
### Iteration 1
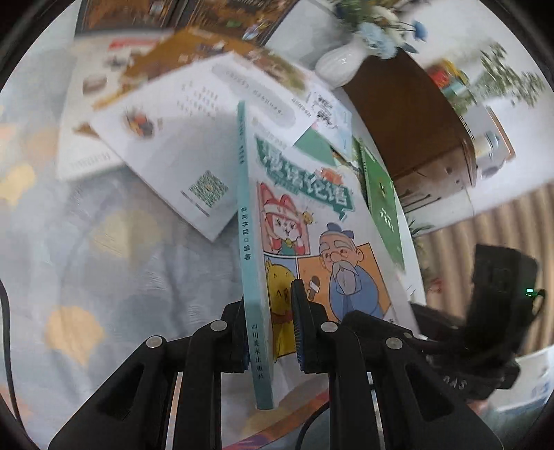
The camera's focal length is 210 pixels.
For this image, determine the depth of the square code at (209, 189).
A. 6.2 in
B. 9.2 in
A.
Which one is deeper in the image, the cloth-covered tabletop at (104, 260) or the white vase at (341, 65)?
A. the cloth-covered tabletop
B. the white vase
B.

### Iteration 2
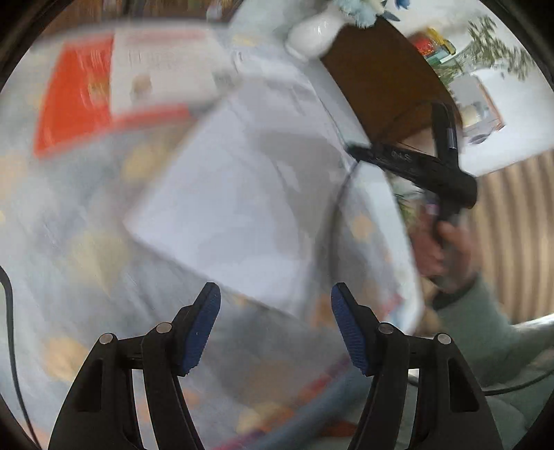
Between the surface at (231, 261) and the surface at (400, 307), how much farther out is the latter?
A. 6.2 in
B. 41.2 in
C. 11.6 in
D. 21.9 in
A.
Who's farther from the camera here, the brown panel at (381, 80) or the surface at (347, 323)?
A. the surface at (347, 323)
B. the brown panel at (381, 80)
B.
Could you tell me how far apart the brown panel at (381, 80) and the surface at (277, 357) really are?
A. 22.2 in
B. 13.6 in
A.
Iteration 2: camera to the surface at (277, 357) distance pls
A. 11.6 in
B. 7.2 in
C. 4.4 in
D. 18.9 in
B.
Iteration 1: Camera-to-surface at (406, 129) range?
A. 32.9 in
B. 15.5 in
B.

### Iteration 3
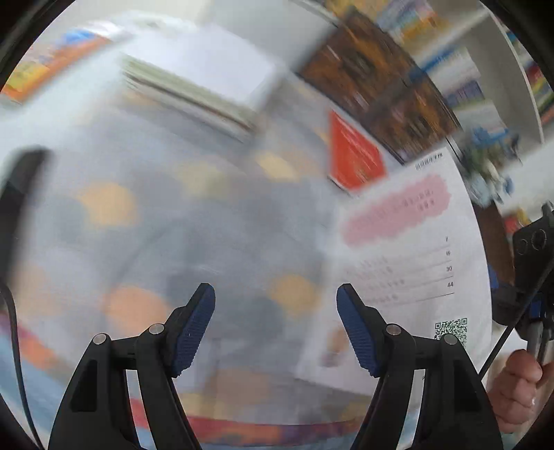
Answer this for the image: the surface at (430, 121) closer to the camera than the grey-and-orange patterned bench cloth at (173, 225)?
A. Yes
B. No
B.
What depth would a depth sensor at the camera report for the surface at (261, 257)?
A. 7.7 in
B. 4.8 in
A.
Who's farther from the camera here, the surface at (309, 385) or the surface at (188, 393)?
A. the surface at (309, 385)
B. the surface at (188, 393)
A.

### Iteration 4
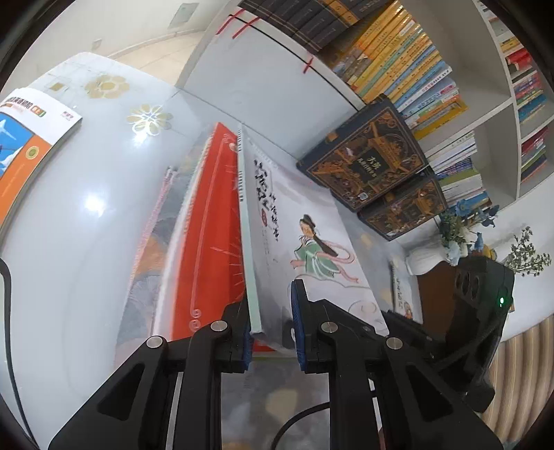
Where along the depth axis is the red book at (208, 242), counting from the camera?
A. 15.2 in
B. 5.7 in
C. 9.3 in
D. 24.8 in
B.
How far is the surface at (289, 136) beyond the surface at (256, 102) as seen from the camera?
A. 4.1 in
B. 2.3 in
B.
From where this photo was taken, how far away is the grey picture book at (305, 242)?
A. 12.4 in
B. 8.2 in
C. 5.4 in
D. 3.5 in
B.

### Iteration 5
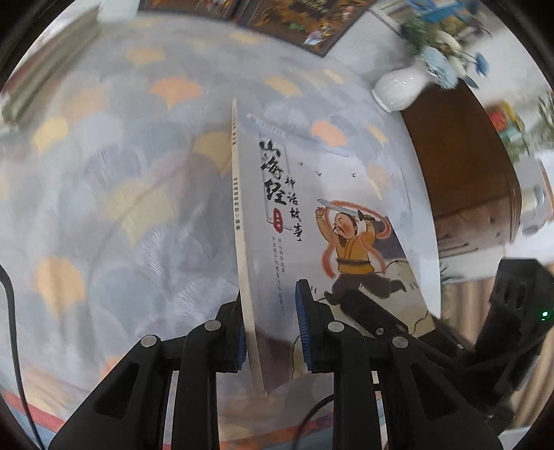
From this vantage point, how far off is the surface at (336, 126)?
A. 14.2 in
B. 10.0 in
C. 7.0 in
B.
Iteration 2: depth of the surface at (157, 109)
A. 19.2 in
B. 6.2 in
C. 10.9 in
B.
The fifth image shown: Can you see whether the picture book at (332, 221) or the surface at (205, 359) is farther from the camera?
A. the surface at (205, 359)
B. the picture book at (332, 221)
B.
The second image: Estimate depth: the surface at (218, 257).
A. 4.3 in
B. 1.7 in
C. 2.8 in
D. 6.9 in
D.
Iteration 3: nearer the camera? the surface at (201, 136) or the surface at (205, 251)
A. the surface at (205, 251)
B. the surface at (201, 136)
A.
